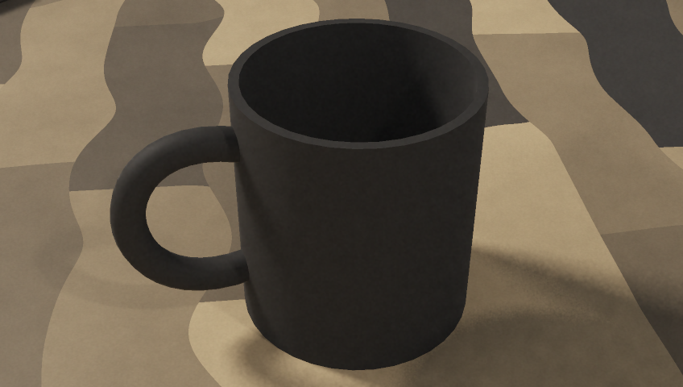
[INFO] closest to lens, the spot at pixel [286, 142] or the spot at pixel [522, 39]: The spot at pixel [286, 142].
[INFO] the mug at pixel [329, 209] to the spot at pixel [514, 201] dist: 122 mm.
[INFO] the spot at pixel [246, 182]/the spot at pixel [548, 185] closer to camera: The spot at pixel [246, 182].
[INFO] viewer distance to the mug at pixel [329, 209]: 244 mm.
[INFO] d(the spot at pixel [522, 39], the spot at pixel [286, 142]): 241 mm.
